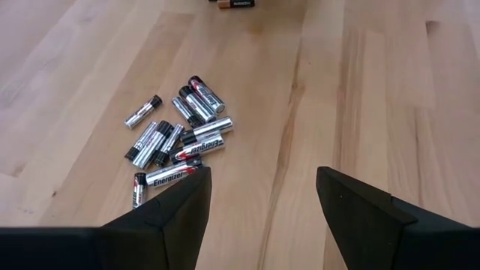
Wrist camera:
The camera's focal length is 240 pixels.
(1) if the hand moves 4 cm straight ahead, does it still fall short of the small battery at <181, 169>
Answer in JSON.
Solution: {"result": true}
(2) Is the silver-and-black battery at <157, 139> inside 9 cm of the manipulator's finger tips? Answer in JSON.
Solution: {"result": false}
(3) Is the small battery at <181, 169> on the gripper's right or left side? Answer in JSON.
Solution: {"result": "left"}
